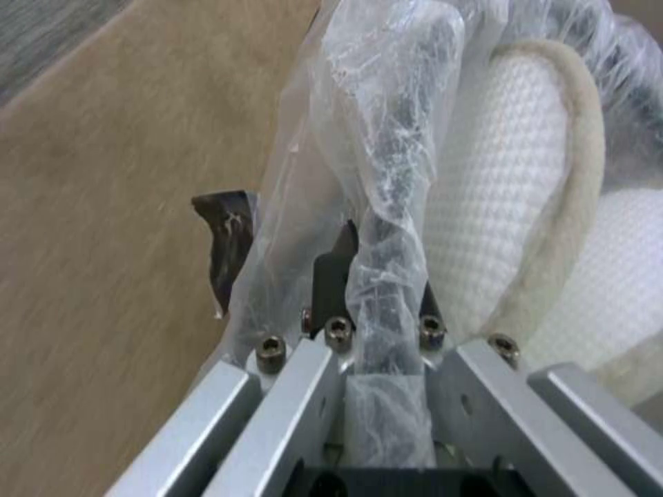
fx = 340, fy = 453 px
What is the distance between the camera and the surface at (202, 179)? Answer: 391 millimetres
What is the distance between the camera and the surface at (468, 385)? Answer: 88 millimetres
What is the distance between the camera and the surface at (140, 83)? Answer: 384 millimetres
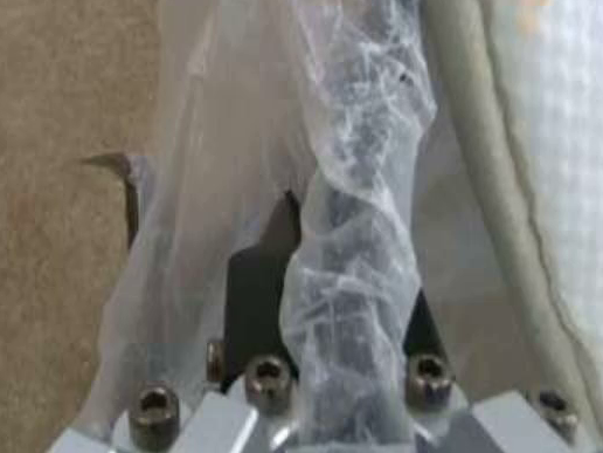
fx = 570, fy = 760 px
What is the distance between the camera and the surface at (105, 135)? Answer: 387 millimetres
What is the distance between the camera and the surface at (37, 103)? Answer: 372 millimetres
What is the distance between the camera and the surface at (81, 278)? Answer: 356 millimetres
